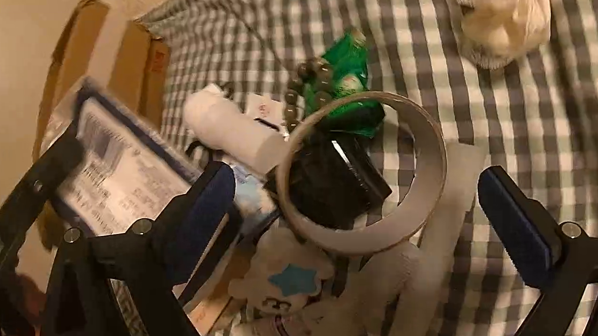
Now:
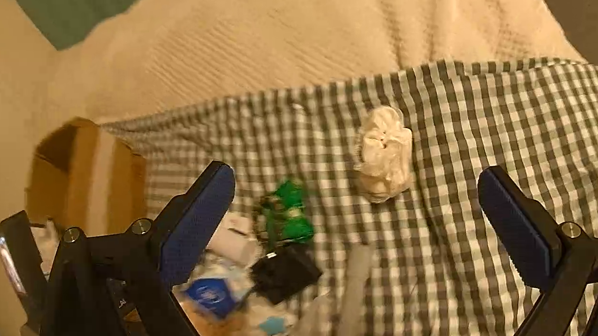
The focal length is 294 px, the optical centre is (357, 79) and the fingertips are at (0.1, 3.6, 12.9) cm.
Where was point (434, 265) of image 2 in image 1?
[575, 189]
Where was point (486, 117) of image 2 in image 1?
out of view
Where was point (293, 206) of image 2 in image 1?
[351, 74]
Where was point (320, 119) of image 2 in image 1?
out of view
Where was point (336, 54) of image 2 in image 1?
out of view
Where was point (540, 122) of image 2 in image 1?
out of view
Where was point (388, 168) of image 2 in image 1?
out of view
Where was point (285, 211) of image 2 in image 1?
[338, 81]
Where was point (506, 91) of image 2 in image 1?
out of view
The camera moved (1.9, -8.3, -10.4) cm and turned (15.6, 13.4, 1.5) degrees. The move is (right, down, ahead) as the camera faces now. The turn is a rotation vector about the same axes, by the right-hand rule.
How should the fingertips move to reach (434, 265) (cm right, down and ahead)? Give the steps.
Match in image 1: (575, 189)
Lens distortion: too large to triangulate
Depth ≈ 22.3 cm
Right of the camera ≈ 7.1 cm
Down from the camera ≈ 17.1 cm
From the fingertips = (right, down, depth) − fingertips = (7.1, 17.1, 22.3) − (0.1, 3.6, 12.9) = (7.0, 13.5, 9.4) cm
Between the fingers? no
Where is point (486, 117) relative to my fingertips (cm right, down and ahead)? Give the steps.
Match in image 1: out of view, so can't triangulate
Depth ≈ 26.9 cm
Right of the camera ≈ 12.8 cm
Down from the camera ≈ 3.8 cm
From the fingertips = (right, down, depth) − fingertips = (12.8, 3.8, 26.9) − (0.1, 3.6, 12.9) = (12.7, 0.2, 14.0) cm
Between the fingers? no
